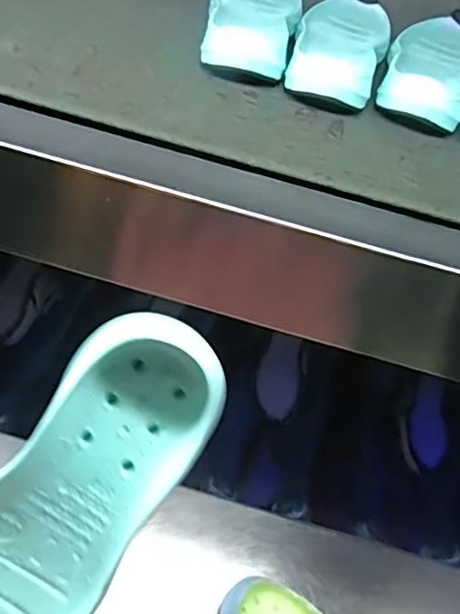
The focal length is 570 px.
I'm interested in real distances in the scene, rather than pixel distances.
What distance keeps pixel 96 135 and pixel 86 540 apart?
0.771 ft

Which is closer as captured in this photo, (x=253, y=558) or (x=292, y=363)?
(x=253, y=558)

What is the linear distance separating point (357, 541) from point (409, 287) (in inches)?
13.22

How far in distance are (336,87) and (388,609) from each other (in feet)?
1.717

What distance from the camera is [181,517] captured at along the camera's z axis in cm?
62.9

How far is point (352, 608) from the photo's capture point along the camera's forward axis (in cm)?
60.0

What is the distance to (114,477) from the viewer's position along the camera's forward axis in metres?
0.266

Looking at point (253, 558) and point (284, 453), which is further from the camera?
point (284, 453)

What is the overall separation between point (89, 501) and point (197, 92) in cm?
30.4

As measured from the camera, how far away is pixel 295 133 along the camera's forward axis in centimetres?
41.4

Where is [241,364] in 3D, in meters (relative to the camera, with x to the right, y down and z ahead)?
(0.017, 0.081, 0.806)

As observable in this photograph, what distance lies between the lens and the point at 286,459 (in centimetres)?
79.9

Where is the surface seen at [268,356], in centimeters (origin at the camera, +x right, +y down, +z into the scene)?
(5.5, 6.9, 80.0)

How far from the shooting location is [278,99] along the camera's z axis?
1.454 feet

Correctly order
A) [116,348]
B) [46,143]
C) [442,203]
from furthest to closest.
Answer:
[442,203] → [46,143] → [116,348]

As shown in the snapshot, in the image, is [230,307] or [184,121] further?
[230,307]

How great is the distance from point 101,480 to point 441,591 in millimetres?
521

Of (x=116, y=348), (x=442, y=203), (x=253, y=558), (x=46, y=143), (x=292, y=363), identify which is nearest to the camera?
(x=116, y=348)

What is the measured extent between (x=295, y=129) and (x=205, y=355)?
0.229m

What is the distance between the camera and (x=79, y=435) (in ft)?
0.863

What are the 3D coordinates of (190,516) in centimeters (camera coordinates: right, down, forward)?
(-4.3, 22.7, 63.1)

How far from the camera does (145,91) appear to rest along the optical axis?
0.410 meters

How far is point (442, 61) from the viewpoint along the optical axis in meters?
0.507
